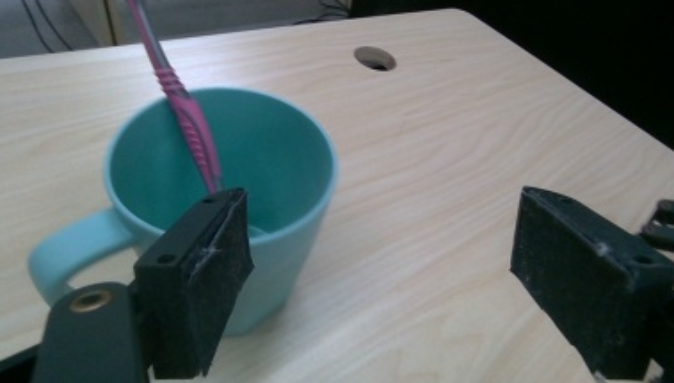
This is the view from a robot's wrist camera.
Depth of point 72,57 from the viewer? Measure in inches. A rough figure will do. 13 in
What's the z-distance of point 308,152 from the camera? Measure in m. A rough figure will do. 0.18 m
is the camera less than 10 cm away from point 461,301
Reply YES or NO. NO
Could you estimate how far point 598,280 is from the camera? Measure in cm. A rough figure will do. 7 cm
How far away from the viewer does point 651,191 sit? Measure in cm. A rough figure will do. 38 cm
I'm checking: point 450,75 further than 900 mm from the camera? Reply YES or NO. NO
